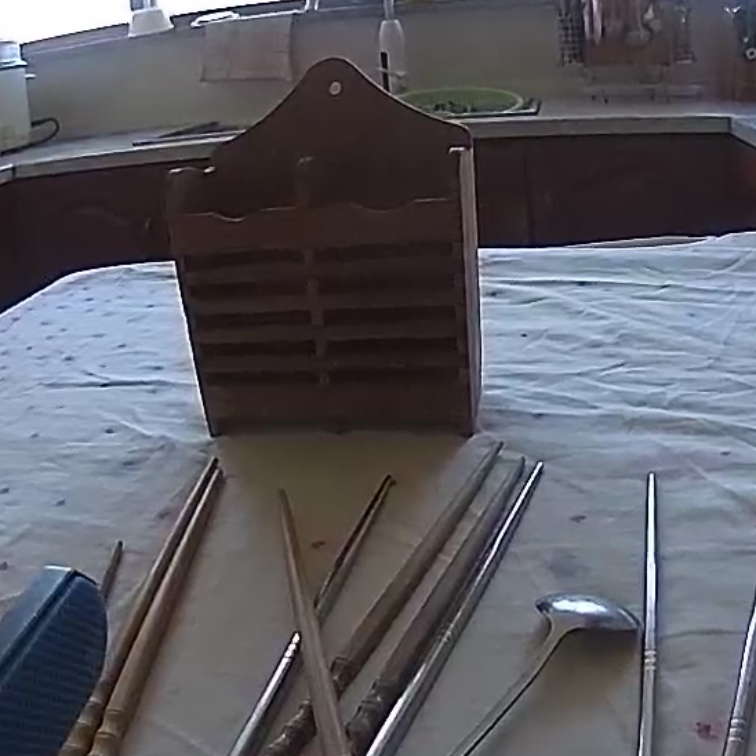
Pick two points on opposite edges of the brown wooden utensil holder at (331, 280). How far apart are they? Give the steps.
Real size: about 15.0 cm
Edges: (174, 255), (476, 245)
Apparent size = sqrt((476 - 174)^2 + (255 - 245)^2) = 302 px
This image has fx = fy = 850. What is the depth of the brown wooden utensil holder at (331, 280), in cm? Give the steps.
Distance = focal length * real size / apparent size = 850 * 15.0 / 302 = 42.2 cm
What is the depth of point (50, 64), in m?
2.089
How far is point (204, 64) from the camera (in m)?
2.014
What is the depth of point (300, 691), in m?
0.245
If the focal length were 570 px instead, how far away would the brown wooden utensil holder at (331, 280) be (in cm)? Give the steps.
Distance = focal length * real size / apparent size = 570 * 15.0 / 302 = 28.3 cm
